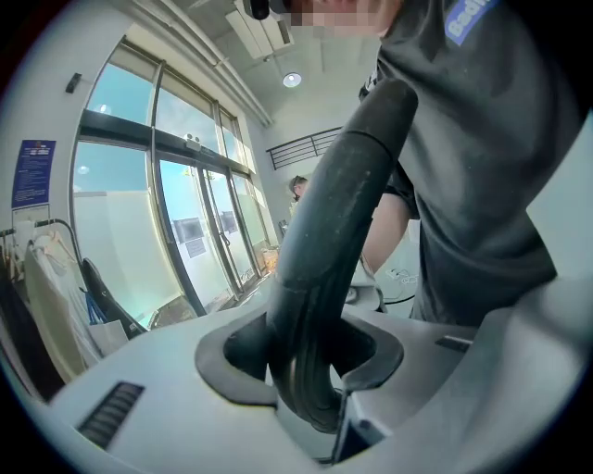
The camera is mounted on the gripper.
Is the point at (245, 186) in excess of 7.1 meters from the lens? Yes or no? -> No.
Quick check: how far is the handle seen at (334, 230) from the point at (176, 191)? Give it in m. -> 2.23 meters.
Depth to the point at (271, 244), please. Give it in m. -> 3.84 meters.
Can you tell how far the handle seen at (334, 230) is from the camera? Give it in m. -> 0.05 meters.
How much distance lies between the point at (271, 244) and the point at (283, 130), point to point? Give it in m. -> 3.98 meters.
